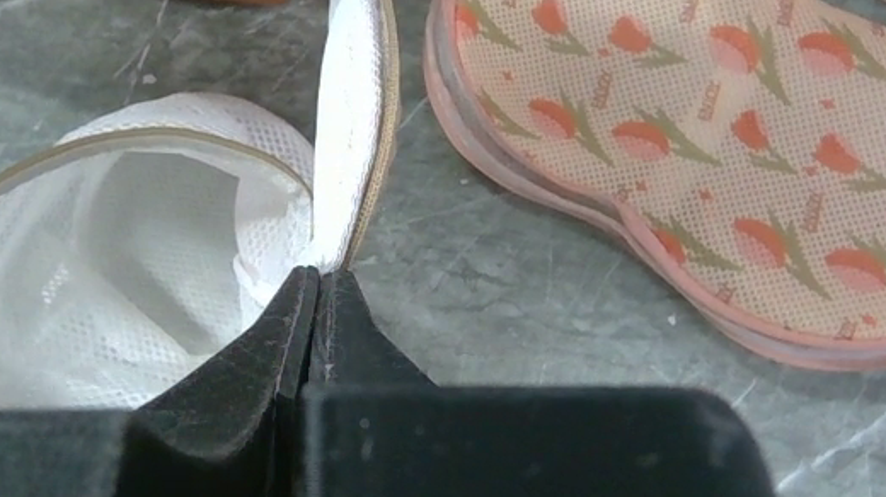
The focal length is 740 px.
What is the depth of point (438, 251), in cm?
41.8
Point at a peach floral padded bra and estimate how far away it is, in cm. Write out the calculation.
Position in the image: (803, 164)
Opposite edges: (653, 266), (817, 1)
Span in the image = sqrt((817 - 653)**2 + (266 - 1)**2) = 312 px
Actual span ~ 16.5 cm
Distance = focal length * actual span / span in the image = 740 * 16.5 / 312 = 39.1 cm
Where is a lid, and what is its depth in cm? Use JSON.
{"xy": [356, 121], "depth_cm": 15.4}
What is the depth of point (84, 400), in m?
0.350
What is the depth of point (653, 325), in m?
0.398
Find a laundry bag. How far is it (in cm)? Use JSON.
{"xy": [115, 254], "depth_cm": 37.2}
